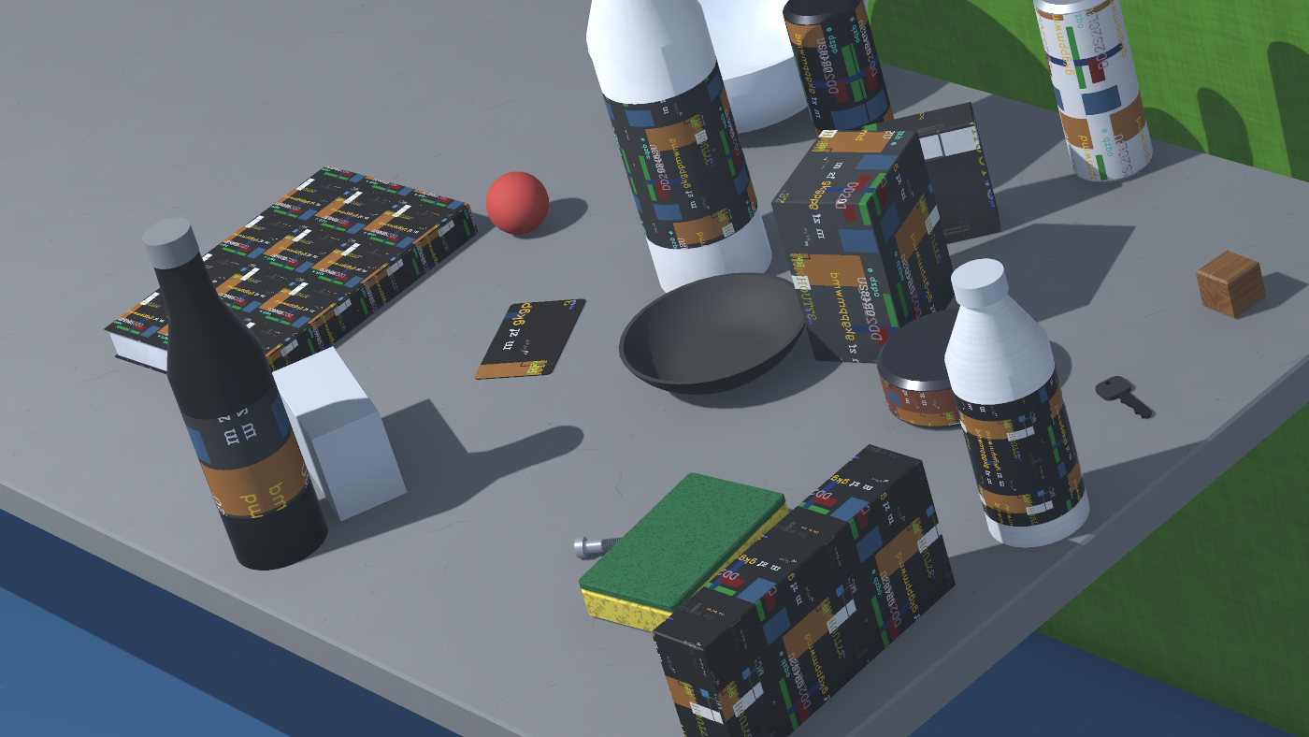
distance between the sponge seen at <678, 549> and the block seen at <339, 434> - 0.26 m.
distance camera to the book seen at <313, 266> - 2.82 m.
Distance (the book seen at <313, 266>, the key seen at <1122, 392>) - 0.62 m.
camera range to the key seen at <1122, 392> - 2.49 m.
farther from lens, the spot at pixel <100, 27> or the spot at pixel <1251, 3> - The spot at pixel <100, 27>.
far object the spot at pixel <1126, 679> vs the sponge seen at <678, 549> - The spot at pixel <1126, 679>.
